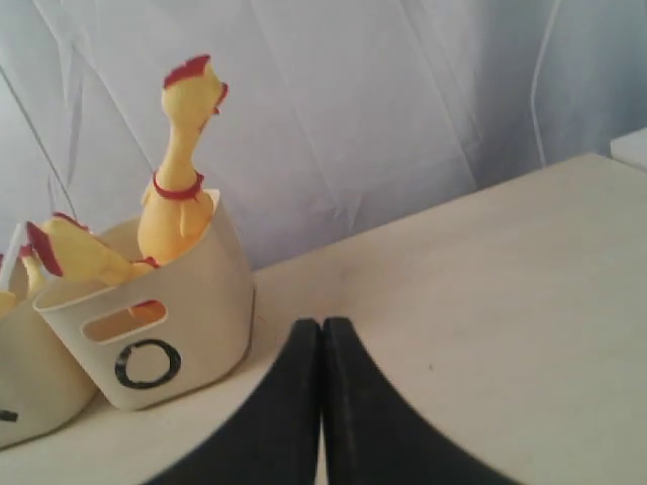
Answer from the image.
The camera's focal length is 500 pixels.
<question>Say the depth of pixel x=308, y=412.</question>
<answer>About 7.9 centimetres.</answer>
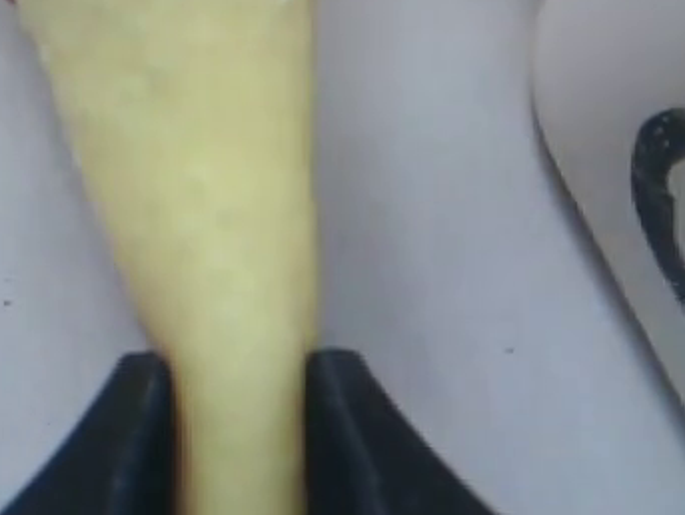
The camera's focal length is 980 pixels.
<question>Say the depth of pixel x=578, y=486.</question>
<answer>About 23.4 centimetres.</answer>
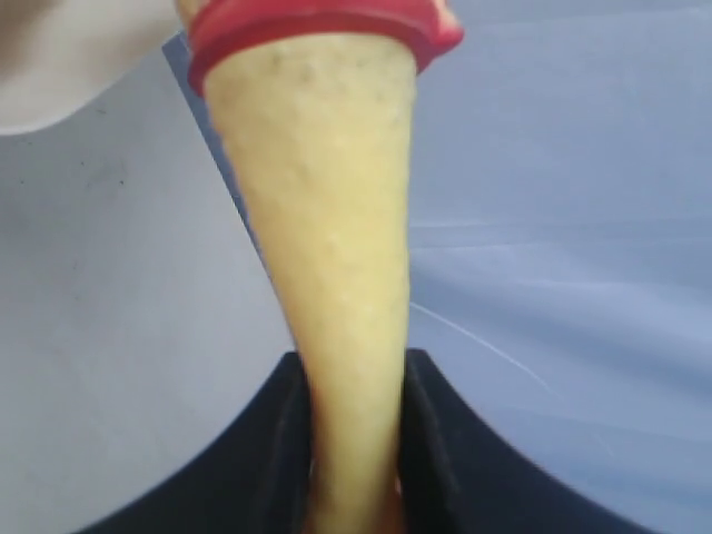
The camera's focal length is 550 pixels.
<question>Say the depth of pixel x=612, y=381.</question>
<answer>About 64.6 centimetres.</answer>
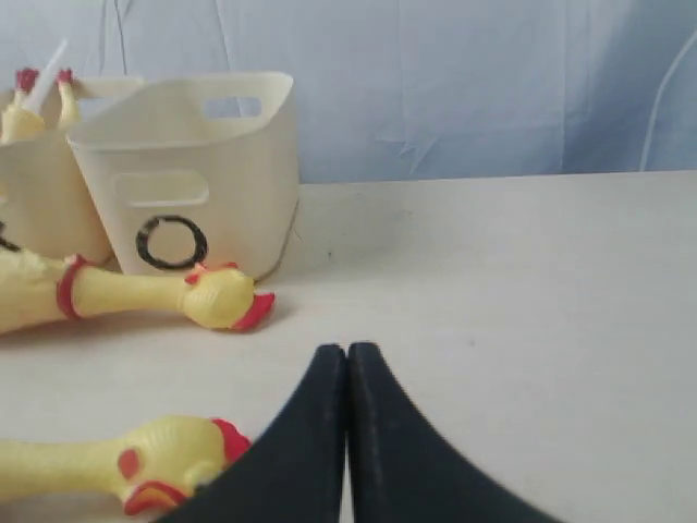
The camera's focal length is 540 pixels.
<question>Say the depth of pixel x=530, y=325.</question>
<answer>About 43.1 centimetres.</answer>
